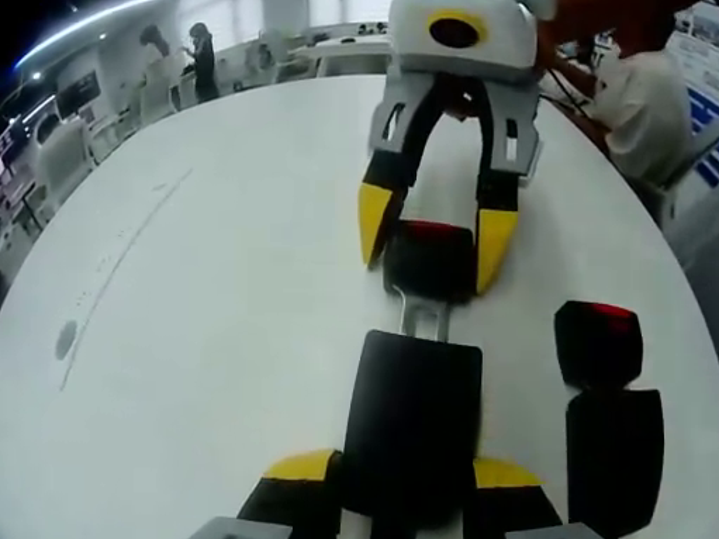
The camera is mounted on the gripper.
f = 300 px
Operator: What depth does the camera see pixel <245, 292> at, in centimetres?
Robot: roughly 18.2 cm
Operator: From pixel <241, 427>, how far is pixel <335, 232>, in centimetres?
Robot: roughly 13.9 cm
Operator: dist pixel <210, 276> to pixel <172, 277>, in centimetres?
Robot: roughly 3.9 cm
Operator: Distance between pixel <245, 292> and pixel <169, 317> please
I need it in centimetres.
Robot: roughly 6.1 cm
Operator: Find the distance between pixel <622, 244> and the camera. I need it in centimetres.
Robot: roughly 19.5 cm
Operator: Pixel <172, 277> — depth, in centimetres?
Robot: roughly 19.8 cm
